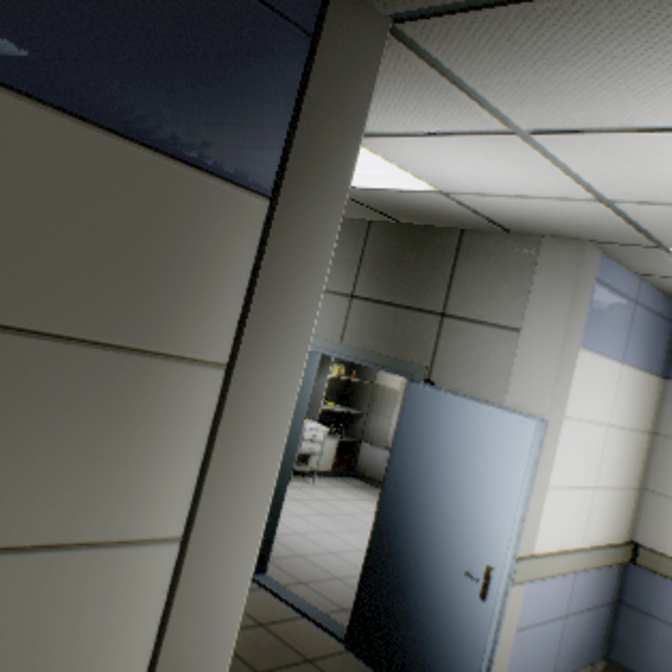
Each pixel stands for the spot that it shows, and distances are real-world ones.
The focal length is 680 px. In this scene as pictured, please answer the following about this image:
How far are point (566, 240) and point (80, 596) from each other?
400cm

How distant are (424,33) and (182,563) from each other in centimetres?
179

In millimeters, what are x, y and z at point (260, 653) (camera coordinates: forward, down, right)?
(4940, 2167, -551)

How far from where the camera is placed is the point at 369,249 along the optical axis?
233 inches

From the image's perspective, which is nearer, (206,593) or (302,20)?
(302,20)

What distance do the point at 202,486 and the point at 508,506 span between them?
10.3ft

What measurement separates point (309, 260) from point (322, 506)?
7.67 m

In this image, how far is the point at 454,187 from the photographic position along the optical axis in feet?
13.5

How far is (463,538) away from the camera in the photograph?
4.83 metres

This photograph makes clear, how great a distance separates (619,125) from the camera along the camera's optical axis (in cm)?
261

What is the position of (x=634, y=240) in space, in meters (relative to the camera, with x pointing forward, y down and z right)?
(4.43, -0.62, 1.84)

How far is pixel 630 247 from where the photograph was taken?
464 cm

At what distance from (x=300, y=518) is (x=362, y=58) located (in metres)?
7.09

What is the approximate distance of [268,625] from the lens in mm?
5403

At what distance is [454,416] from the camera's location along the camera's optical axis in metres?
5.02

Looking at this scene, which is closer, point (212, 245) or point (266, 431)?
point (212, 245)

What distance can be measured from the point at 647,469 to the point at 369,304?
2.94 m

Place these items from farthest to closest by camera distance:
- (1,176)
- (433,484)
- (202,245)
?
1. (433,484)
2. (202,245)
3. (1,176)

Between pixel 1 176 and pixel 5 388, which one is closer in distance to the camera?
pixel 1 176

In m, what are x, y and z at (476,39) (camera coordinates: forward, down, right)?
(2.15, -0.95, 0.44)

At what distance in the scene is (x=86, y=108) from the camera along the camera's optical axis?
4.88 ft

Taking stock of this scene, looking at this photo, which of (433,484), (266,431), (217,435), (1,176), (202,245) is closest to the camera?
(1,176)

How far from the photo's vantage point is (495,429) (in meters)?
4.79
